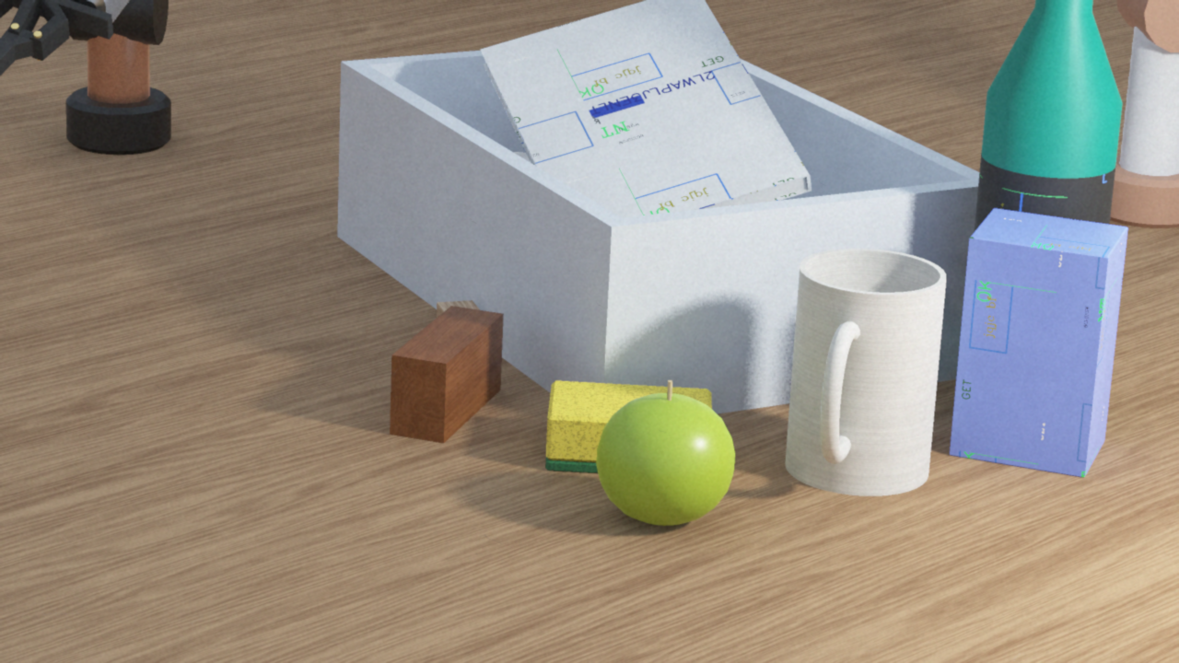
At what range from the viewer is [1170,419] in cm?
176.2

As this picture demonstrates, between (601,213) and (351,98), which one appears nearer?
(601,213)

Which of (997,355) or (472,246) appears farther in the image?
(472,246)

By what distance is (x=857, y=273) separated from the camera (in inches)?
65.60

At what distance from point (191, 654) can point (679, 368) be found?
1.340 ft

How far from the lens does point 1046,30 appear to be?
1.681 meters

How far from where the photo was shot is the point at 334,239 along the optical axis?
6.598 feet

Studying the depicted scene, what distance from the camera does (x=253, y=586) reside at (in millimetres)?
1482

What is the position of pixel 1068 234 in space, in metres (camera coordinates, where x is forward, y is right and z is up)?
(1.661, 0.262, 0.053)

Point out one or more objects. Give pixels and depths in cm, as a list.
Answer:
- block [446,374]: 165.9 cm
- mug [864,371]: 160.5 cm

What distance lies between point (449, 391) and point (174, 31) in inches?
37.17

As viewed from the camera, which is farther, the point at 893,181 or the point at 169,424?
the point at 893,181

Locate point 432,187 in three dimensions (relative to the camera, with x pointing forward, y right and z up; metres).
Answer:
(1.871, -0.097, 0.089)

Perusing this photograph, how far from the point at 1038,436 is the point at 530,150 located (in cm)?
37.6

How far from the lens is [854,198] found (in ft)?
5.697

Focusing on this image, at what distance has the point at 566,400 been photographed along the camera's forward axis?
1.654m

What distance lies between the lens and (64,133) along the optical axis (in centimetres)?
222.1

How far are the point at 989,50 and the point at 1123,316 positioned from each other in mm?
702
